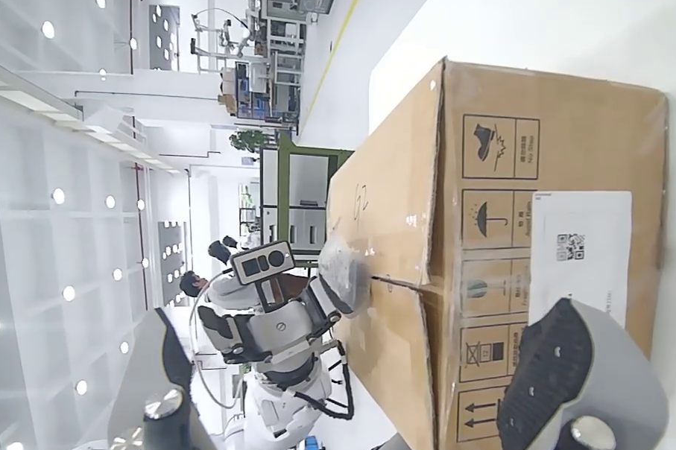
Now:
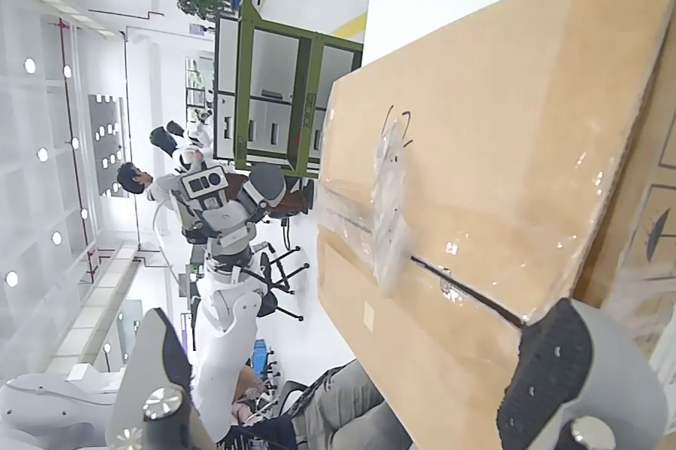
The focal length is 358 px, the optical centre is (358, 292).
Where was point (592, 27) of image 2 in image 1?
[422, 116]
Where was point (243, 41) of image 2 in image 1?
[281, 164]
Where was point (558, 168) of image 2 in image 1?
[422, 193]
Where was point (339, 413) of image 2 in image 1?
out of view
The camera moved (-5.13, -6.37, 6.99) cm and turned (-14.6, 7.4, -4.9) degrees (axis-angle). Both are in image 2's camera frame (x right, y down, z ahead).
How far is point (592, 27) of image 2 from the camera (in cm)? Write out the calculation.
Match in image 1: (422, 116)
Lens distortion: too large to triangulate
Depth ≈ 10.6 cm
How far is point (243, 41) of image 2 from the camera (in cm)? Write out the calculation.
Match in image 1: (281, 164)
Lens distortion: too large to triangulate
Depth ≈ 151.7 cm
